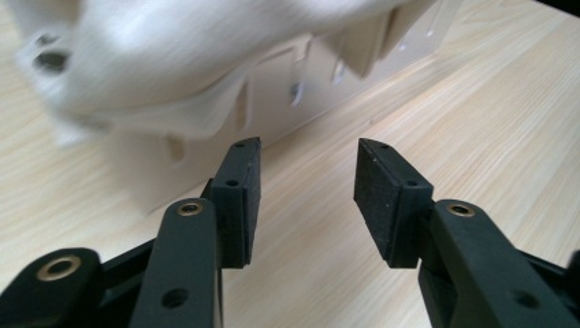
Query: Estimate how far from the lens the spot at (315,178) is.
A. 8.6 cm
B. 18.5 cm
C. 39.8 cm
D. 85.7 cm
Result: B
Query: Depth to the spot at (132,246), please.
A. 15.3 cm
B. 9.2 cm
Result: A
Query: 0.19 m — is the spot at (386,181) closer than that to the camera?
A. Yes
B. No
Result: A
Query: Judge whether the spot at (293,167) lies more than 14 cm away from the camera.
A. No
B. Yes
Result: B
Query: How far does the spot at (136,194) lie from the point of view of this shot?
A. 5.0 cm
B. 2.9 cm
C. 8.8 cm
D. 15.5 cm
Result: D
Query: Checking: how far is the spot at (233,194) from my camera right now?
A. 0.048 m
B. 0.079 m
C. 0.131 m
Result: B
